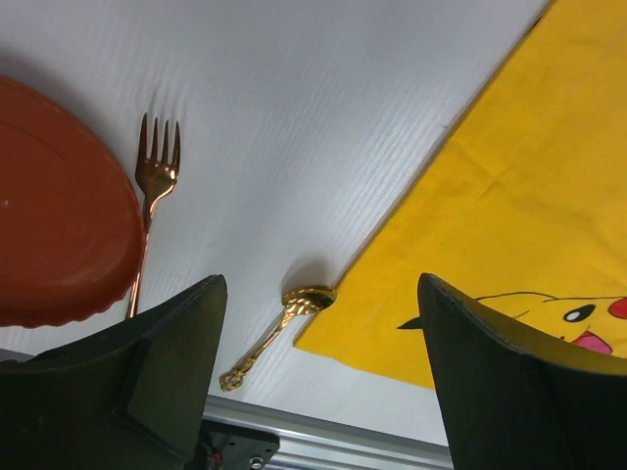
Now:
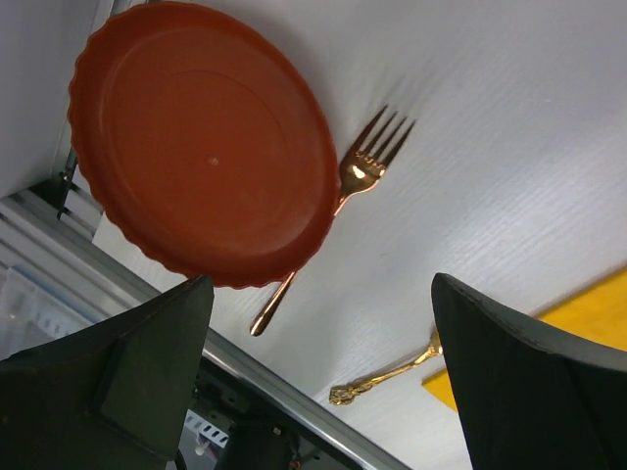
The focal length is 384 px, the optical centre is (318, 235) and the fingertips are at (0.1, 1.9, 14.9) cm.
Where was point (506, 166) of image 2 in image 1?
[287, 140]
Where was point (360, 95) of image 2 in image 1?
[126, 108]
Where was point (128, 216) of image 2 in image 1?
out of view
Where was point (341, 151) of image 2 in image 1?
[130, 162]
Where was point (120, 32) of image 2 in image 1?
out of view
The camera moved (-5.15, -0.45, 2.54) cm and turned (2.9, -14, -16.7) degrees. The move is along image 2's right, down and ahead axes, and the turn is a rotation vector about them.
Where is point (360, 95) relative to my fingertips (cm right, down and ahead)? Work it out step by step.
Match in image 1: (126, 108)
Lens distortion: small
Corrected for the turn = (126, 108) rotated by (-2.9, 14, 16.7) degrees = (270, 105)
Disparity in x = 270 − 360 = -90 px
Pixels from centre = 270 − 318 = -48 px
Depth = (focal length × move right − pixels from centre × move ahead) / disparity = (384 × (-5.15) − (-48) × 2.54) / (-90) = (-1977.6 − (-121.92)) / (-90) = -1855.68 / (-90) = 20.6 cm
Right of the camera = (x − centre x) × depth / focal length = (360 − 318) × 20.6 / 384 = 2.3 cm
Down from the camera = (y − centre y) × depth / focal length = (95 − 235) × 20.6 / 384 = -7.5 cm
Offset = (right, down, depth) − fingertips = (2.3, -7.5, 20.6) − (0.1, 1.9, 14.9) = (2.2, -9.4, 5.7) cm
Is that point where the fingertips would close? no
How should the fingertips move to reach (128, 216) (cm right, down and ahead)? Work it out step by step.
Match in image 1: out of view, so can't triangulate
Estimated depth ≈ 26.8 cm
Right of the camera = (x − centre x) × depth / focal length = (128 − 318) × 26.8 / 384 = -13.3 cm
Down from the camera = (y − centre y) × depth / focal length = (216 − 235) × 26.8 / 384 = -1.3 cm
Offset = (right, down, depth) − fingertips = (-13.3, -1.3, 26.8) − (0.1, 1.9, 14.9) = (-13.4, -3.2, 11.9) cm
Is that point where the fingertips would close? no
